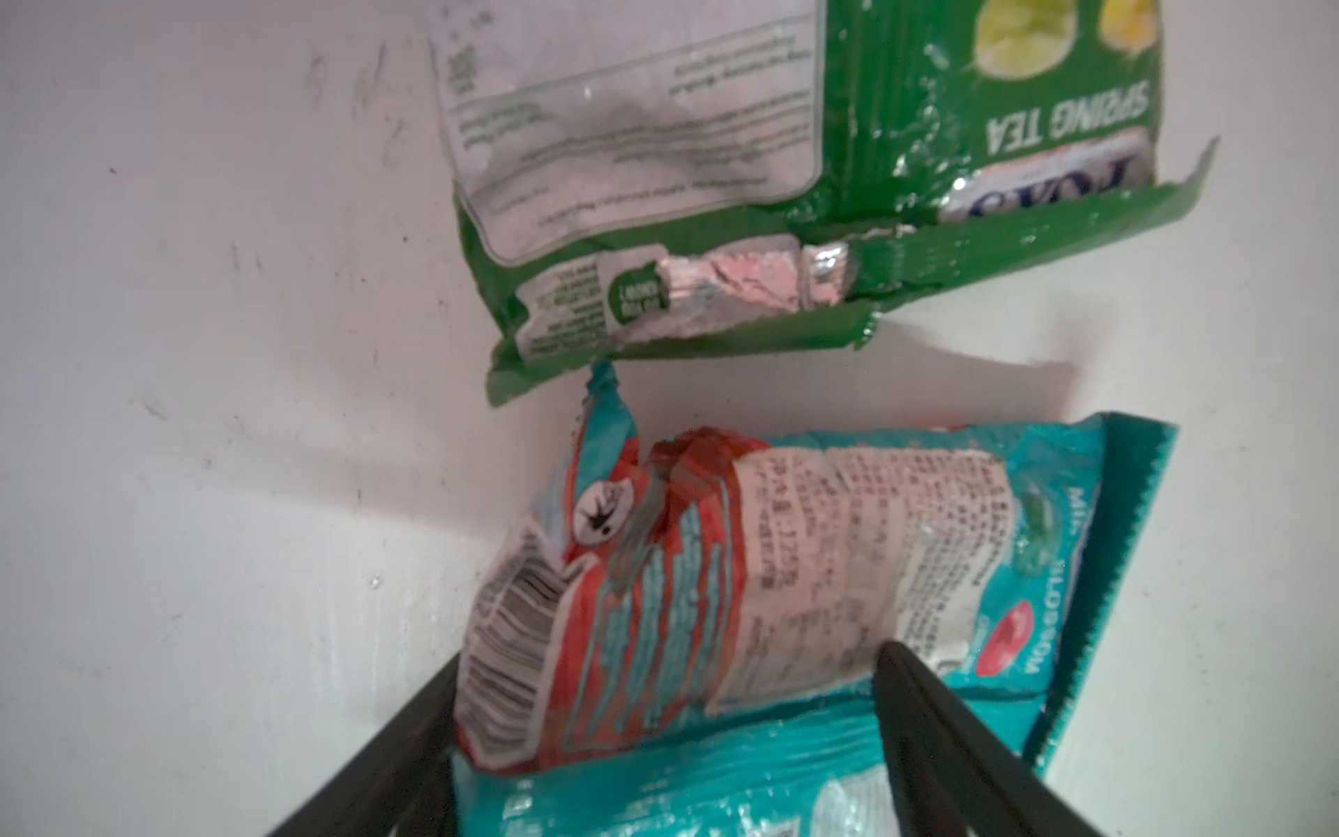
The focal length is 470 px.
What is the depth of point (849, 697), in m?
0.081
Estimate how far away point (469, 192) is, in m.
0.073
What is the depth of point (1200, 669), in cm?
13.3
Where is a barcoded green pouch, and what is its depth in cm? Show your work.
Location: (732, 176)
Edges: (456, 203), (1162, 87)
Size in the image = √((1162 - 456)² + (203 - 87)²) = 715 px
Actual size ≈ 12.1 cm
Depth = focal length · actual size / size in the image = 470 · 12.1 / 715 = 8.0 cm
